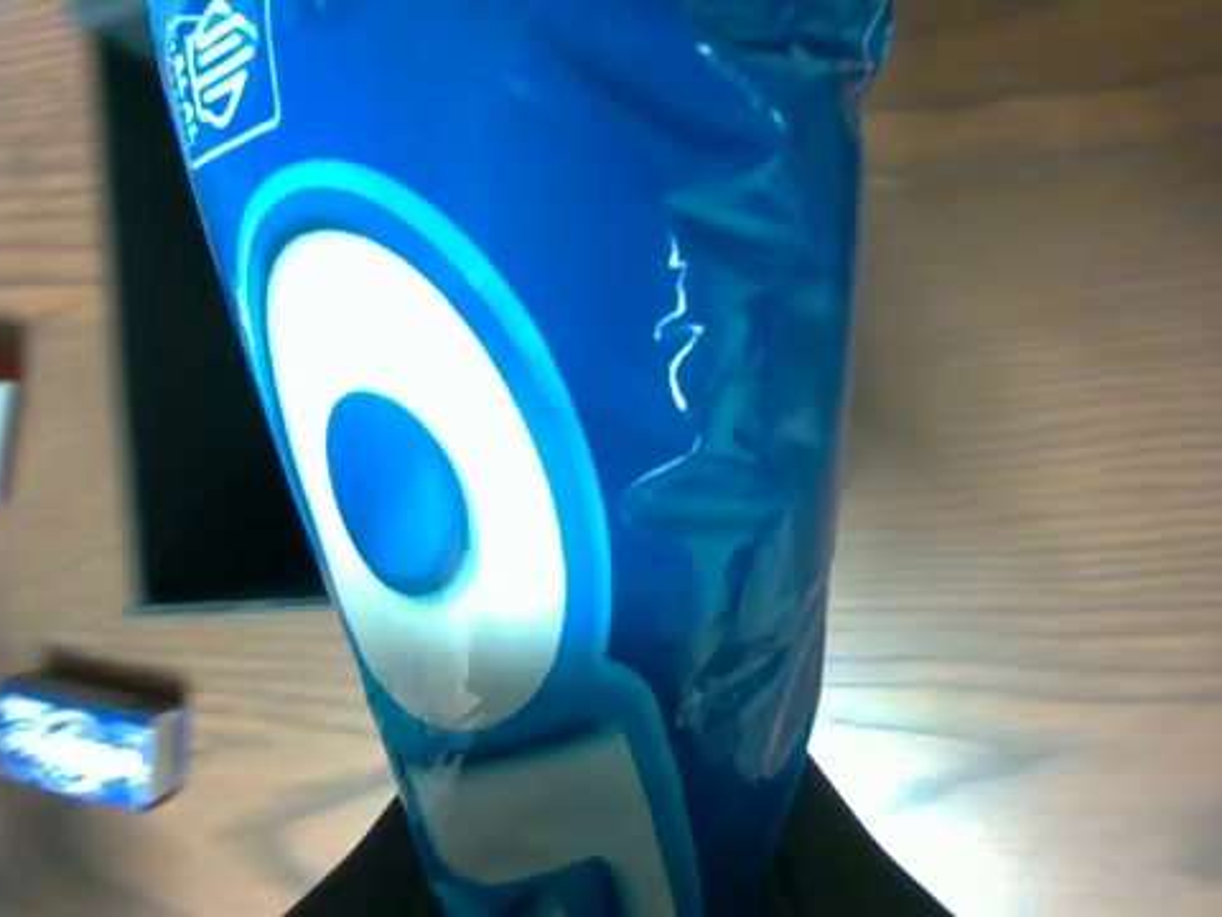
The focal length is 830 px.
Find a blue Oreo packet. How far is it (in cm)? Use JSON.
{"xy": [87, 742], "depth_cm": 31.9}
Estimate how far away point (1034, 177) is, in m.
0.251
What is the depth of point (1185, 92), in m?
0.240
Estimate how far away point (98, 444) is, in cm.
34.2
